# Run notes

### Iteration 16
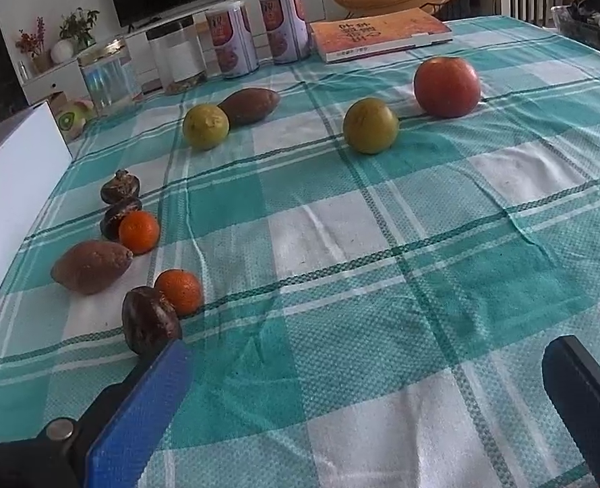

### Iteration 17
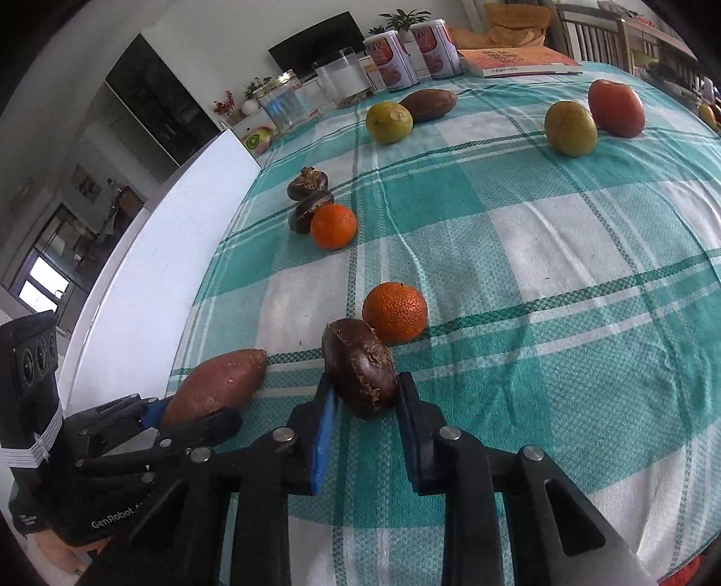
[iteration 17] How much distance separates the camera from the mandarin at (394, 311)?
12.8 cm.
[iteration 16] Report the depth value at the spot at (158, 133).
52.1 cm.
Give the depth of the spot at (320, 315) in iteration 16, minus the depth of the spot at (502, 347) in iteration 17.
12.3 cm.
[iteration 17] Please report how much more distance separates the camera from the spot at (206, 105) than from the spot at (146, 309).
179.0 cm.
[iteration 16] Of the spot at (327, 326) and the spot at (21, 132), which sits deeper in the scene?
The spot at (21, 132).
